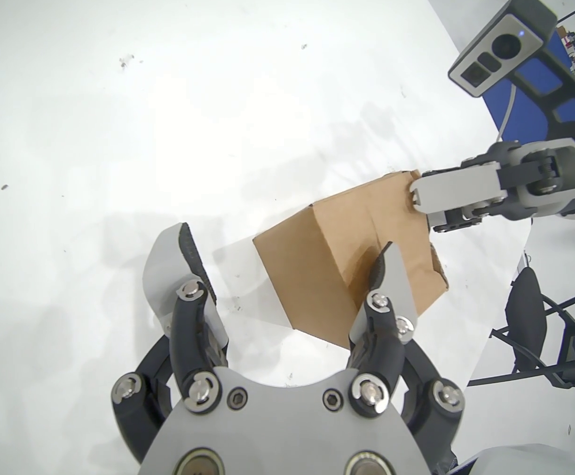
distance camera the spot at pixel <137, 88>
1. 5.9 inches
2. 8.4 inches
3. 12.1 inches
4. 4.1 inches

1

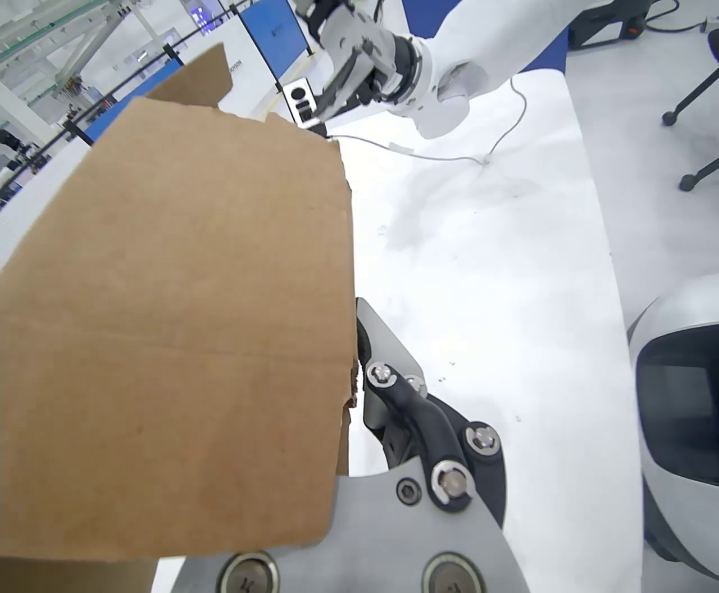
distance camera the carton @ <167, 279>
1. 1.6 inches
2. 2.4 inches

2

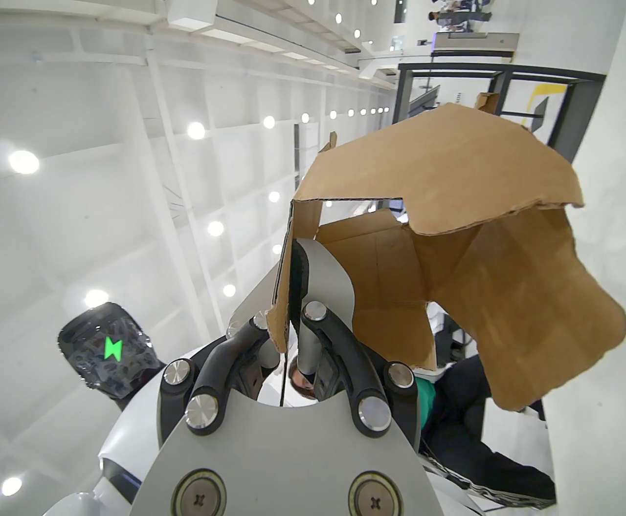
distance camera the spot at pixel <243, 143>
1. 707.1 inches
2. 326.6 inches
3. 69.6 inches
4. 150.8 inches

4

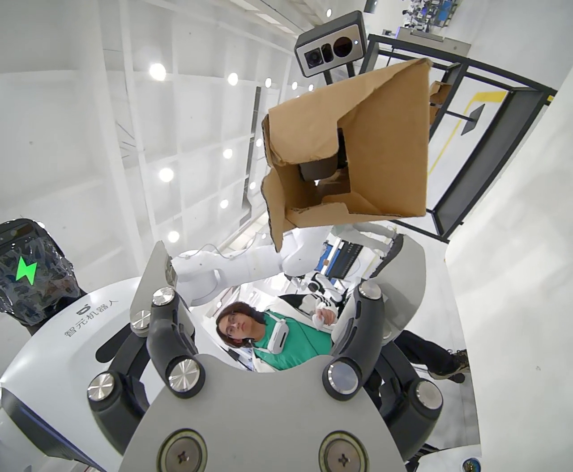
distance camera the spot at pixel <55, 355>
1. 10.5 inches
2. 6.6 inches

1

